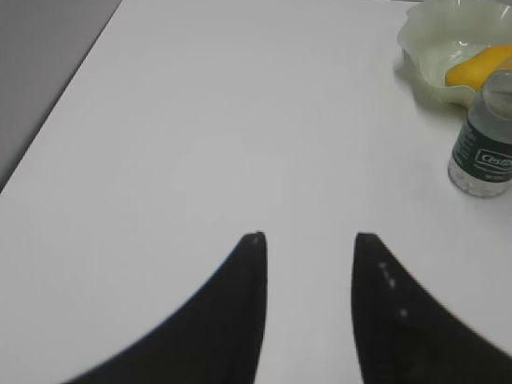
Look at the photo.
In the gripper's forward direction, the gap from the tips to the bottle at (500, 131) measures 26.5 centimetres.
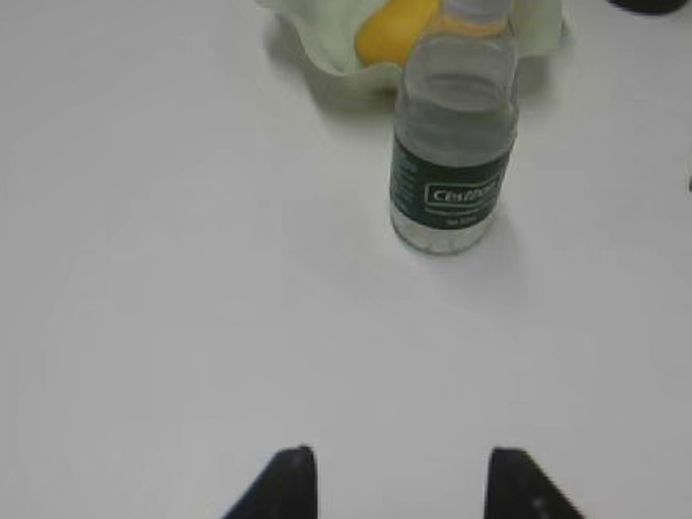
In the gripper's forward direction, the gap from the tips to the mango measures 40.5 centimetres.
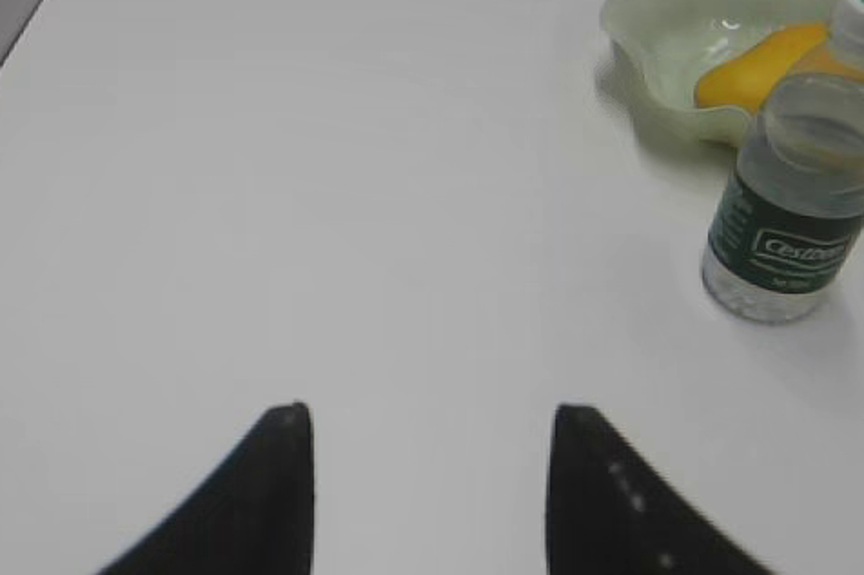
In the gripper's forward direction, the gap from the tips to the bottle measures 26.6 centimetres.
